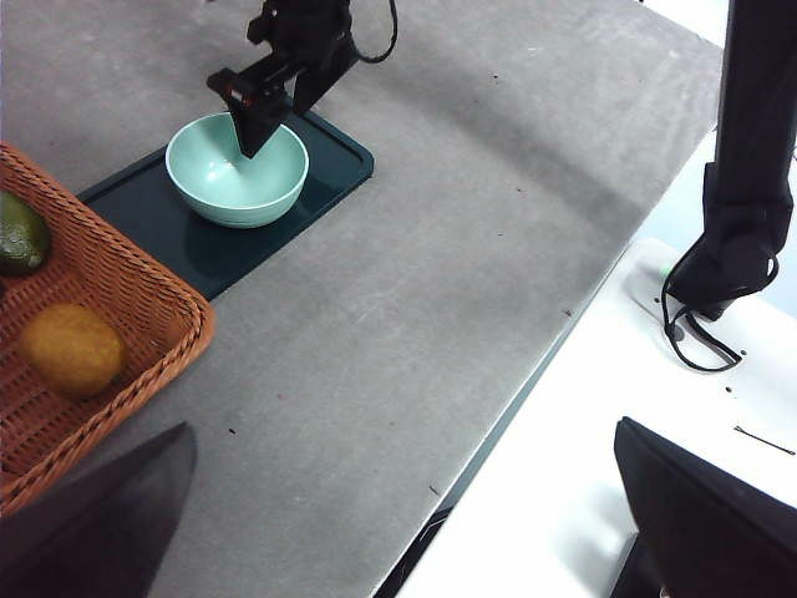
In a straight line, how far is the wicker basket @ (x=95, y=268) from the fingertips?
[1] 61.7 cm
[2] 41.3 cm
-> 2
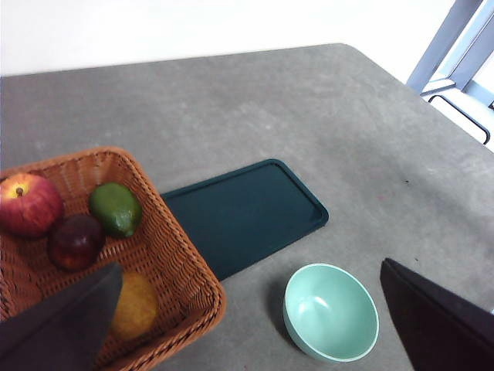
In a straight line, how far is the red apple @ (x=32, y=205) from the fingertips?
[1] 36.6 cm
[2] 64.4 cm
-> 1
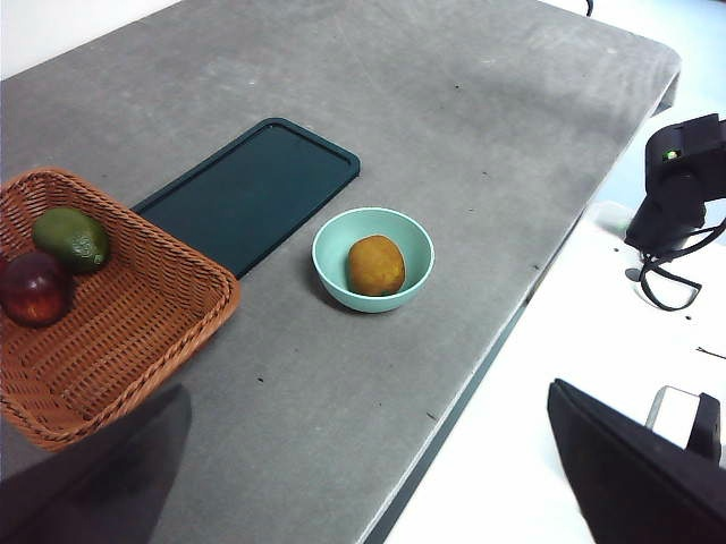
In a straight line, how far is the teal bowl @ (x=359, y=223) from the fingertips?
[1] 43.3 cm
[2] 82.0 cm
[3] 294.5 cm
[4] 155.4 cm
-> 1
